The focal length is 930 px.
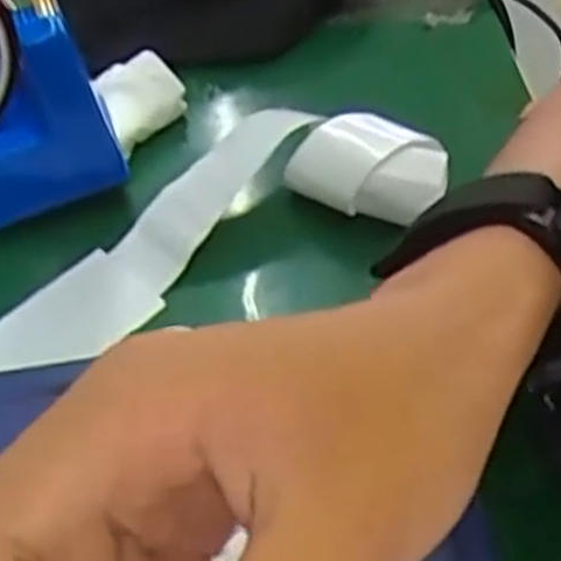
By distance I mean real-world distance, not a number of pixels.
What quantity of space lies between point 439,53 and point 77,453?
0.392 meters

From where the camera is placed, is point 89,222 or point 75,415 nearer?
point 75,415

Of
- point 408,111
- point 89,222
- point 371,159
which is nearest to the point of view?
point 371,159

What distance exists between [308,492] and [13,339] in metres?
0.201

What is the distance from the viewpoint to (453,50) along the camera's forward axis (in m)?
0.499

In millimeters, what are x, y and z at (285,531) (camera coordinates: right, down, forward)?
(1, 45, 165)

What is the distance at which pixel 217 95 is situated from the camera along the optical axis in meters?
0.464

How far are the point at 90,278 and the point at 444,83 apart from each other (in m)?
0.250

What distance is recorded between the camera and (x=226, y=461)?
0.555 feet

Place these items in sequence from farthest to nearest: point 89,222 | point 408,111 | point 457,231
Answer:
1. point 408,111
2. point 89,222
3. point 457,231

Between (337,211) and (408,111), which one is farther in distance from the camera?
(408,111)

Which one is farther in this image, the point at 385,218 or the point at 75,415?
the point at 385,218

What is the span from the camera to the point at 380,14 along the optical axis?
467 mm

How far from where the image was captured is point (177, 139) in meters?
0.416

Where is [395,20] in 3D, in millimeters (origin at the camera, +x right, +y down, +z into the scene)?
(57, -127, 469)

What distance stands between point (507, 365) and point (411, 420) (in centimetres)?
3.0

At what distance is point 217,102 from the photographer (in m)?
0.471

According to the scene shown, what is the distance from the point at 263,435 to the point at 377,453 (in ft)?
0.085

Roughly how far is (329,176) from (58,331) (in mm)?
117

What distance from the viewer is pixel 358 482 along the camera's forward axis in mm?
177

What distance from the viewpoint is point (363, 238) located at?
14.31 inches

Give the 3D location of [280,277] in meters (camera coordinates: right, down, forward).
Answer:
(0.000, -0.001, 0.358)

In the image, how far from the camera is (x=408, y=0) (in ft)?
1.539
